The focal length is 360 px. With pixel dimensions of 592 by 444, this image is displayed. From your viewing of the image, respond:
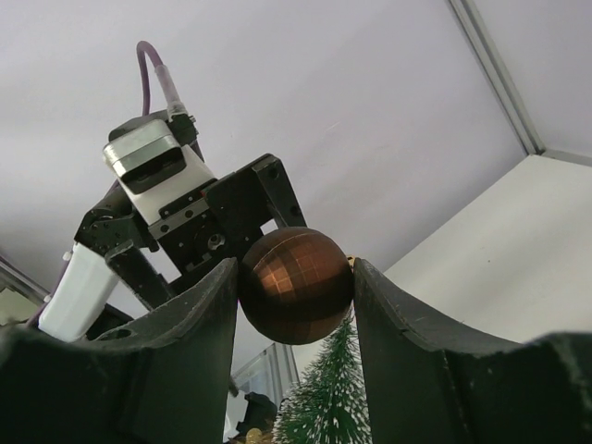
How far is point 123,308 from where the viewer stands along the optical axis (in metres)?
0.83

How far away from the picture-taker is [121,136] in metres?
0.23

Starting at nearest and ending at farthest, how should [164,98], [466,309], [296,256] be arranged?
[296,256] → [466,309] → [164,98]

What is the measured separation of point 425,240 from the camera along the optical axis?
33.03 inches

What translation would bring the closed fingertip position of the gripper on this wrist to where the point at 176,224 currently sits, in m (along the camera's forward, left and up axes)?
(0.121, 0.092, 0.017)

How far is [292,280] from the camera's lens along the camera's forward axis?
0.13 m

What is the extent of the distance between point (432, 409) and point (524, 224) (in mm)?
733

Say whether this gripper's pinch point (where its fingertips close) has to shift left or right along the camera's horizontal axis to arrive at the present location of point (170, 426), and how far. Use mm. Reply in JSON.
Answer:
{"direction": "left", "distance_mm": 24}

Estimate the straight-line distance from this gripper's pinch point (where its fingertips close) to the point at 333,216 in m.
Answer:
0.68

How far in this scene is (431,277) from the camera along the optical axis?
735 mm

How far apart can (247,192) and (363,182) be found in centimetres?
56.1

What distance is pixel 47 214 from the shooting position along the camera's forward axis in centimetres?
73.0

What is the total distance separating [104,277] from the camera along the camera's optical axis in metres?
0.40

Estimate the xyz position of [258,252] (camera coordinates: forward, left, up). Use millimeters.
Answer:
(139, 16, -11)

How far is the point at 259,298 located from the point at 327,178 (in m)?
0.68

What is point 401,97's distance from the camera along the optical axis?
2.471 ft

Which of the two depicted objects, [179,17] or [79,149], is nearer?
[179,17]

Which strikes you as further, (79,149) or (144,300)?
(79,149)

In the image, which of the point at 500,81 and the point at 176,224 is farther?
the point at 500,81

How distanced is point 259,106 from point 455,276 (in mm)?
507

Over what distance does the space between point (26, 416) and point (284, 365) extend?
0.85 meters

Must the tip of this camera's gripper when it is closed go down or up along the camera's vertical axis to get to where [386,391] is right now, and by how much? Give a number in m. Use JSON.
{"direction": "down", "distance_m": 0.024}

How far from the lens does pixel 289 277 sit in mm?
130

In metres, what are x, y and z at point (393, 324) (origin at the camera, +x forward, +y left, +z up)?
(0.081, -0.021, -0.022)

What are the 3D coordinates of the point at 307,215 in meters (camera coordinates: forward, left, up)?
(0.815, -0.016, 0.021)

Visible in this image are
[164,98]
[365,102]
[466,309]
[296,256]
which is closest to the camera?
[296,256]

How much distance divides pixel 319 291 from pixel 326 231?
2.323 feet
